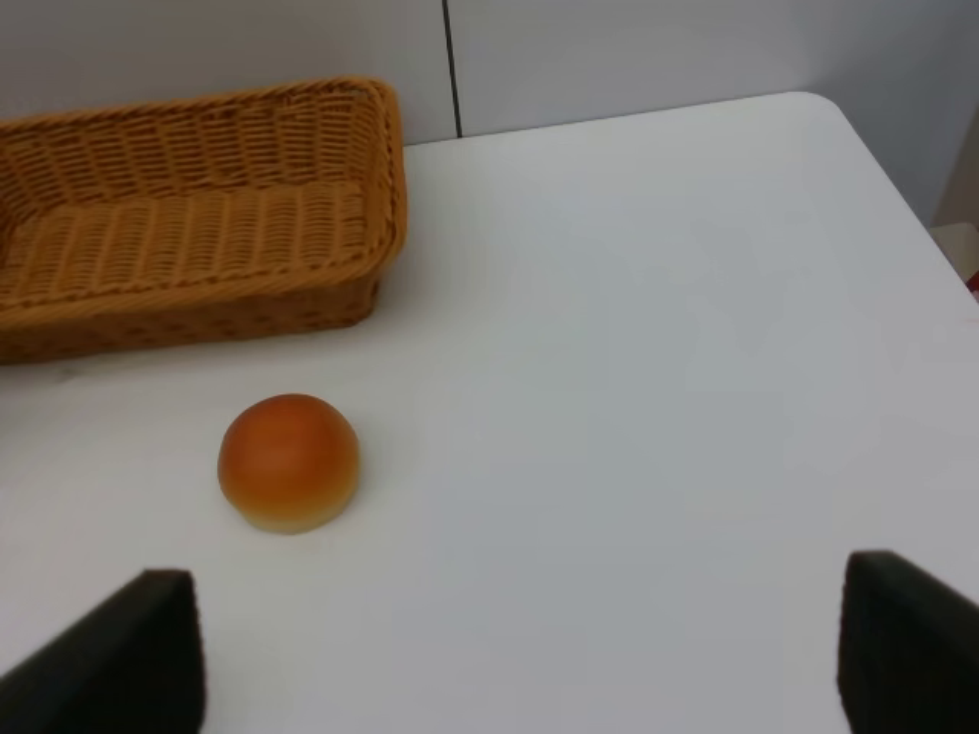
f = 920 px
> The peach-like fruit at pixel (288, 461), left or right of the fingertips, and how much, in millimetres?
left by 95 millimetres
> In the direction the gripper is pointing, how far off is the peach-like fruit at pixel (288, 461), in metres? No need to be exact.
0.28 metres
